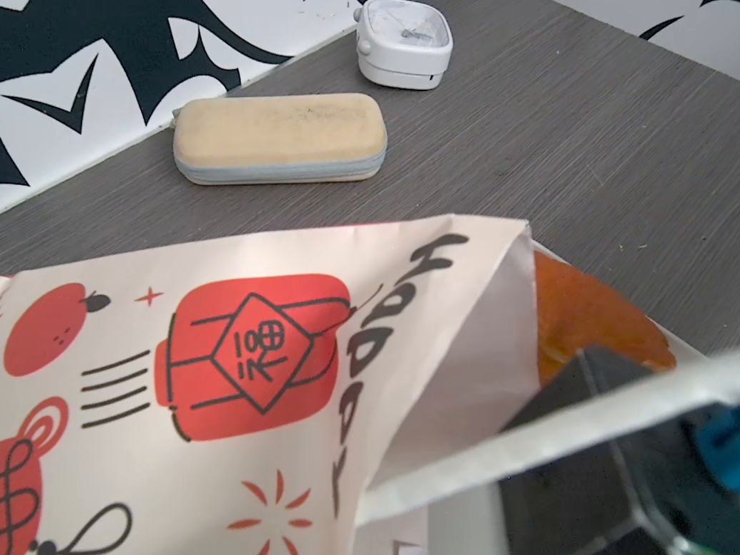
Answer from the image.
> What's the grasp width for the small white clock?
~9 cm
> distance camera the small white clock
~48 cm
